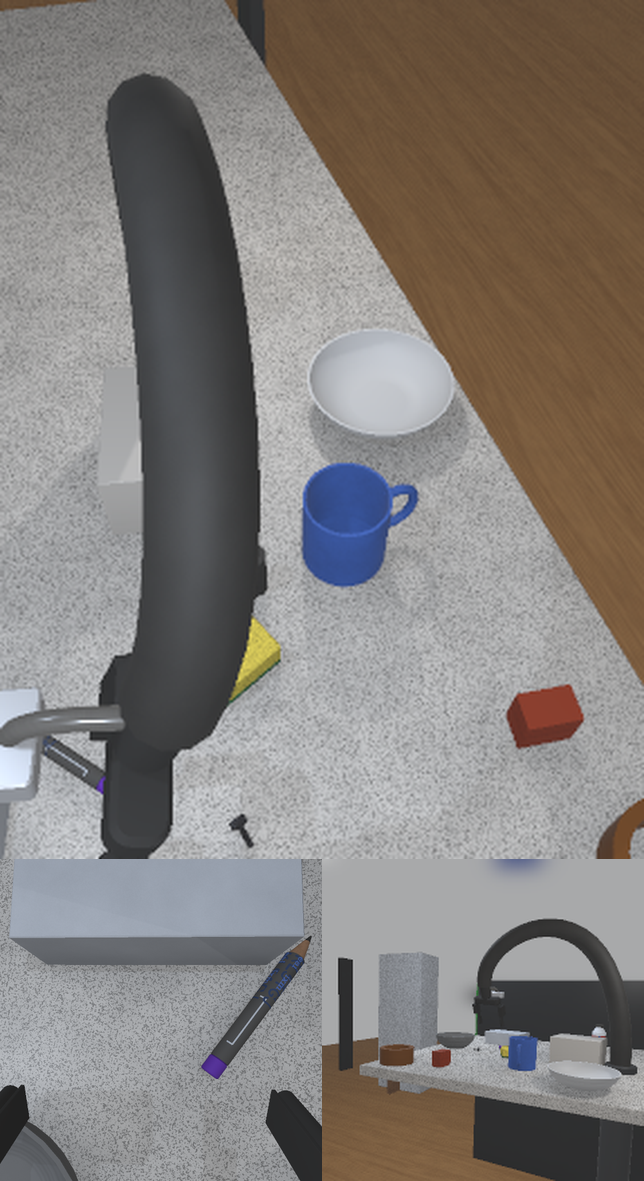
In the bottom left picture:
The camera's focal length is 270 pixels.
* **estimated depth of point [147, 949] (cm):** 18.0
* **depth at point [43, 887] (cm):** 16.2
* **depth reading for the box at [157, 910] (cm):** 16.1
